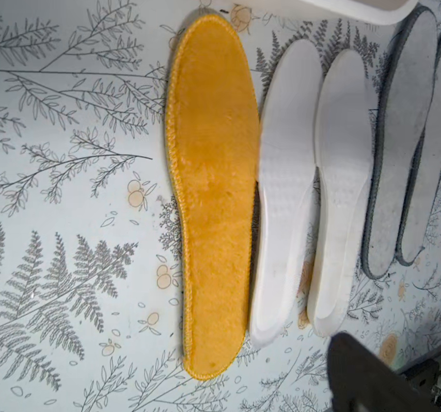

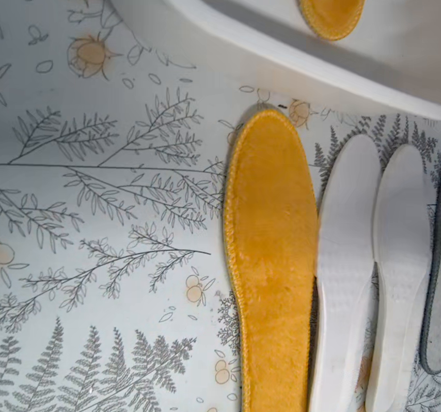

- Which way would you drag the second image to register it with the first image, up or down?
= up
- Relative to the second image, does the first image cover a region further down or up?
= down
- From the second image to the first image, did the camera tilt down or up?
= down
